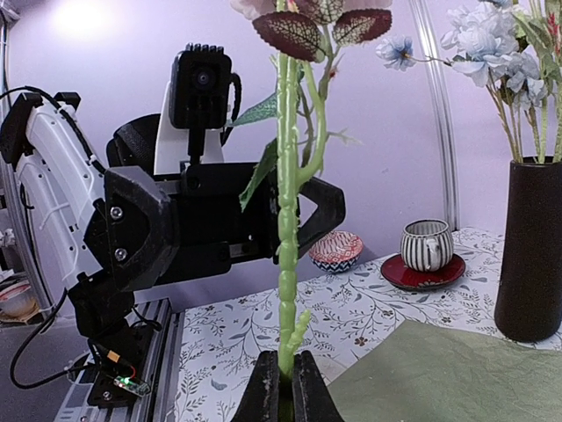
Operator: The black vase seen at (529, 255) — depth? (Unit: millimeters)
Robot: 244 millimeters
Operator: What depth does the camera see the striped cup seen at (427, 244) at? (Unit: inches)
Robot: 17.9 inches
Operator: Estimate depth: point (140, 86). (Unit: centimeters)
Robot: 51.1 centimeters
